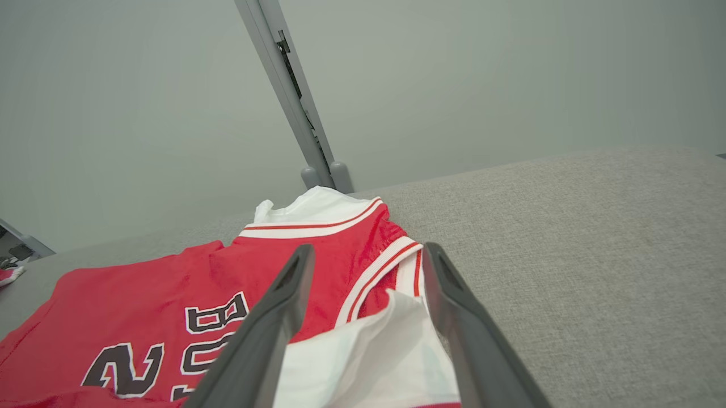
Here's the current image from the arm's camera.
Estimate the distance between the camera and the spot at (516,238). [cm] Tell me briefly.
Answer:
Its depth is about 22.5 cm.
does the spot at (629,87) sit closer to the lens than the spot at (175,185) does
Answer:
Yes.
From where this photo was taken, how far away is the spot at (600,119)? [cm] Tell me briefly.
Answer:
It's about 55.0 cm away.
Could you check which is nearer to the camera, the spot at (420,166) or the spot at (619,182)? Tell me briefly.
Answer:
Closer: the spot at (619,182)
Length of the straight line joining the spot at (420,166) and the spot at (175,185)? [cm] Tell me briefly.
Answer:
The distance is about 60.3 cm.
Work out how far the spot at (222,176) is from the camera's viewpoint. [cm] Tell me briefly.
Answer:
That's 67.0 cm.
